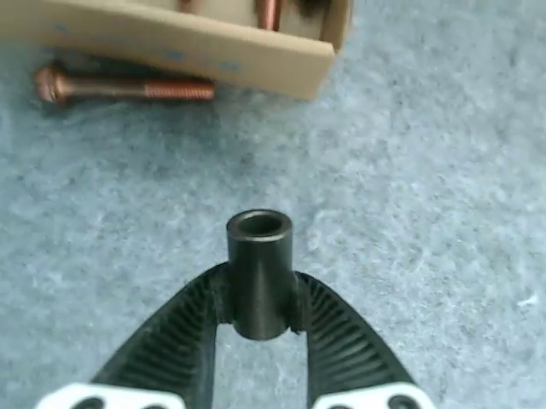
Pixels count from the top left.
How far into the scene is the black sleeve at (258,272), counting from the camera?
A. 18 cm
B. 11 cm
B. 11 cm
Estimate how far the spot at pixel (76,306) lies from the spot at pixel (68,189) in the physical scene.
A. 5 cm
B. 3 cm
A. 5 cm
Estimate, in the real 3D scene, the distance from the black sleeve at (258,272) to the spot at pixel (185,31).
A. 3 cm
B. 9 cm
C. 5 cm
B. 9 cm
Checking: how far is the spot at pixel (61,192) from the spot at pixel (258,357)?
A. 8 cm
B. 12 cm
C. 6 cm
B. 12 cm
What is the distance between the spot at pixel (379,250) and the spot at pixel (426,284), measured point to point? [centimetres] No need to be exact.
3 cm.
